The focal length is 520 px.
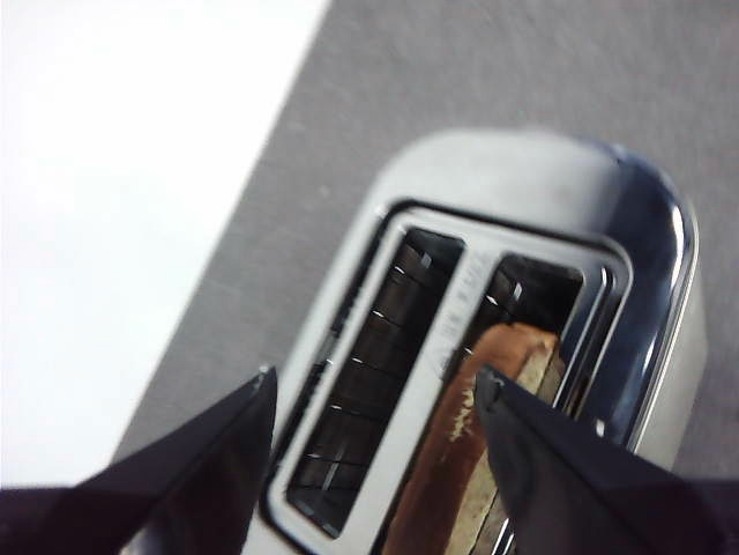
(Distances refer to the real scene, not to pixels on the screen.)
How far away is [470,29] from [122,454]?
0.597 meters

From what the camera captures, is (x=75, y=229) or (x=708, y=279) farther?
(x=75, y=229)

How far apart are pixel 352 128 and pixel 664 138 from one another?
1.013ft

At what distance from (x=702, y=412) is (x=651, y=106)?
231 mm

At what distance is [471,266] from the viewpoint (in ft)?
0.777

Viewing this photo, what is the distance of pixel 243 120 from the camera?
0.627 metres

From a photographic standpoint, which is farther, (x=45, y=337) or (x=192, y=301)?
(x=192, y=301)

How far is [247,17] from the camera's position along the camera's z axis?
601 mm

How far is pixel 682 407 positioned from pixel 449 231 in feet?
0.515

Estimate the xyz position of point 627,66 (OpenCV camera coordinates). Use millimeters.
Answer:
(203, -173, 430)

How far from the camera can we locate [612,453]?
8.8 centimetres

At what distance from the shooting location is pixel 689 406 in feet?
1.001

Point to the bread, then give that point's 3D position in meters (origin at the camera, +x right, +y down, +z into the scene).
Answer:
[463, 461], at (0.025, 0.054, 0.156)

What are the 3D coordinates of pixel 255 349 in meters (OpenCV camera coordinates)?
(-0.127, 0.074, 0.543)

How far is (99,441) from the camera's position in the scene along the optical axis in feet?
1.924

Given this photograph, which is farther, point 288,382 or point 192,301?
point 192,301

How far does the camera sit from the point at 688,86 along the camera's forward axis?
1.304 feet

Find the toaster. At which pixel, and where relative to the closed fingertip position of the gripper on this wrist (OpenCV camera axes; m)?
[646,244], offset (0.100, -0.042, 0.076)

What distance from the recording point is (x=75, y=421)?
55.9 centimetres
